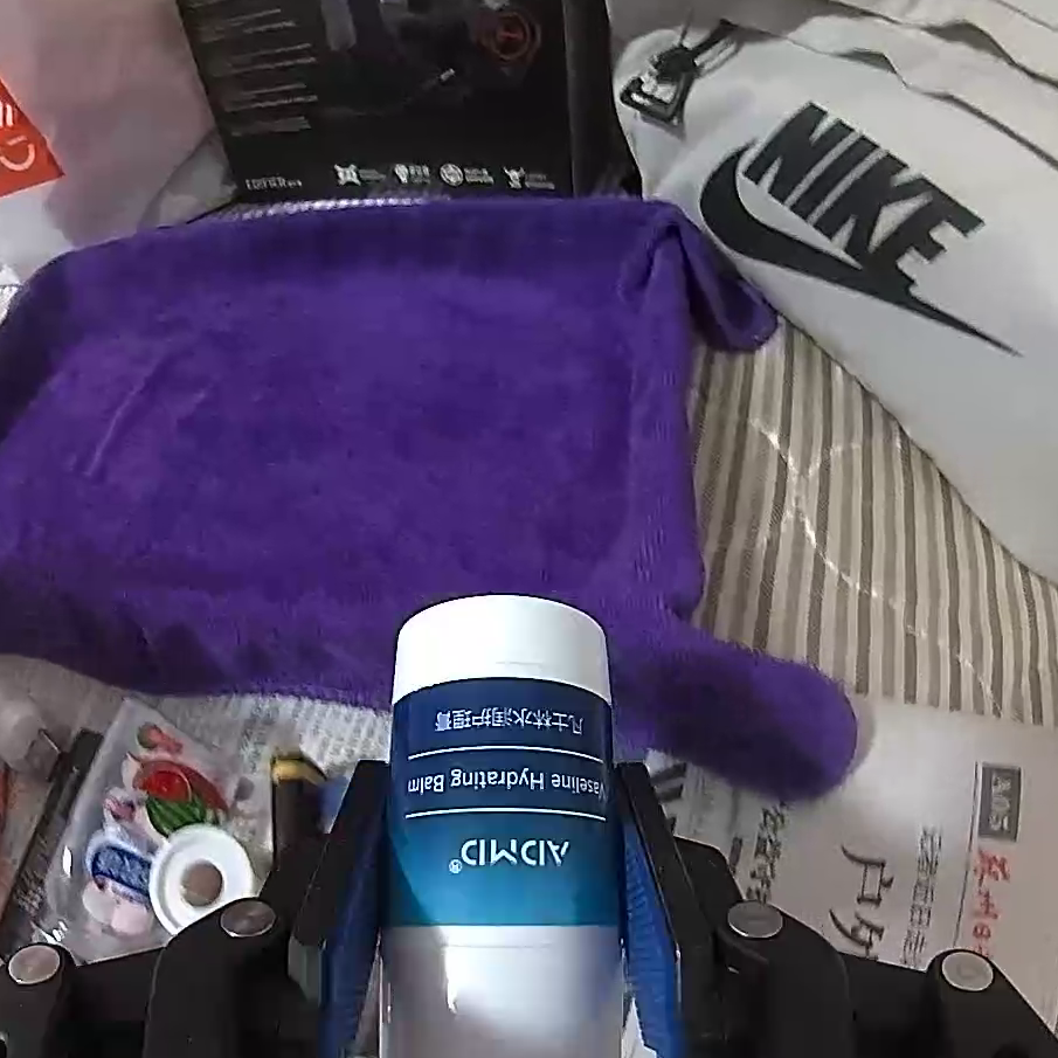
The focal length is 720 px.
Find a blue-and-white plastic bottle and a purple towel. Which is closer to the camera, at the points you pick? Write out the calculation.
Blue-and-white plastic bottle: at (502, 884), depth ≈ 9.2 cm
Purple towel: at (223, 450), depth ≈ 25.6 cm
Compare the depths: 9.2 < 25.6
Closer to the camera: blue-and-white plastic bottle
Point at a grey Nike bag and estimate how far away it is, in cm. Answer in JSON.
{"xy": [1035, 177], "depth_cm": 13.3}
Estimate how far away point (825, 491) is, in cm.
22.5
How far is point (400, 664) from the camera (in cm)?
11.7
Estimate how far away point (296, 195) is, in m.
0.367
